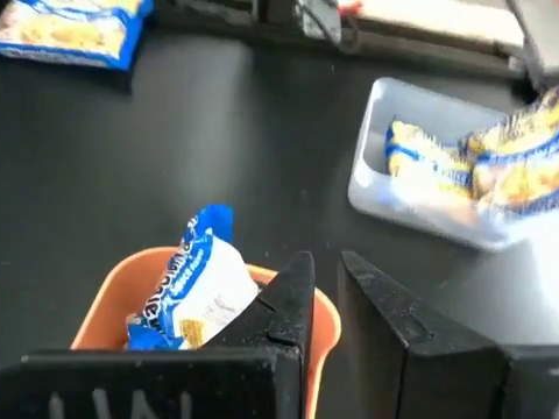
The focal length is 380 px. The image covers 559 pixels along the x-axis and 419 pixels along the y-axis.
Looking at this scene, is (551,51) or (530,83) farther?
(551,51)

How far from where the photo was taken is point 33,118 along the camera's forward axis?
0.375 m

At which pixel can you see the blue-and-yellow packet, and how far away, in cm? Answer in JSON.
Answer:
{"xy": [192, 290], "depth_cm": 19.9}

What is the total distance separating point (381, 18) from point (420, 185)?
300mm

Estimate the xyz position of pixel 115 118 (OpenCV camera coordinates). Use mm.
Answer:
(-164, -92, 388)

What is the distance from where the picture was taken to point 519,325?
0.333 m

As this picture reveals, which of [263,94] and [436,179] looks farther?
[263,94]

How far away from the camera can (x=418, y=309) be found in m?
0.071

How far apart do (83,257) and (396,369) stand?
30.4cm

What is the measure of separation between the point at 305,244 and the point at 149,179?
0.156m

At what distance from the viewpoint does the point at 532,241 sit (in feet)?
1.258

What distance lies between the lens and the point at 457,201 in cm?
32.1

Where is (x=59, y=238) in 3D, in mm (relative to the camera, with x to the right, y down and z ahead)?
(-178, 23, 316)

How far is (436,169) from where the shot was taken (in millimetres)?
368

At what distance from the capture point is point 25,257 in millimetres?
304

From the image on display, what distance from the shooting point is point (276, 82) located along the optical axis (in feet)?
1.480

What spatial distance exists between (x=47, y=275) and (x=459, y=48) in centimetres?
56.8

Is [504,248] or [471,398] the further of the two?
[504,248]
